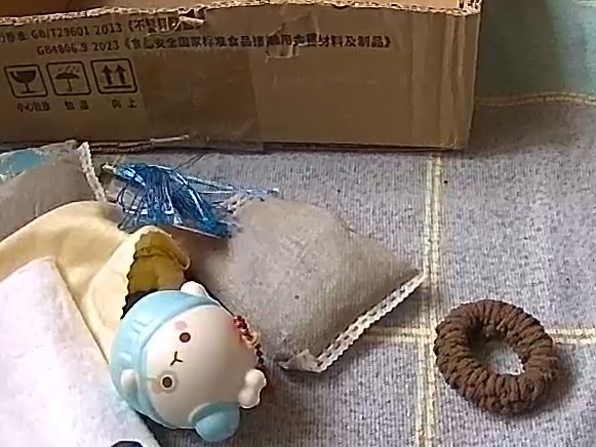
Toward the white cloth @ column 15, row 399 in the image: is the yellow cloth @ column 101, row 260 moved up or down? Down
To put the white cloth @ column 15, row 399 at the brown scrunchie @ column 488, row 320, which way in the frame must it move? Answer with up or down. Up
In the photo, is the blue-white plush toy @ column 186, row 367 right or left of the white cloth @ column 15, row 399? Right
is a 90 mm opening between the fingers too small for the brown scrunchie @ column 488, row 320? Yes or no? No
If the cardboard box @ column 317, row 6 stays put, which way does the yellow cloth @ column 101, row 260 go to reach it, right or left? Right
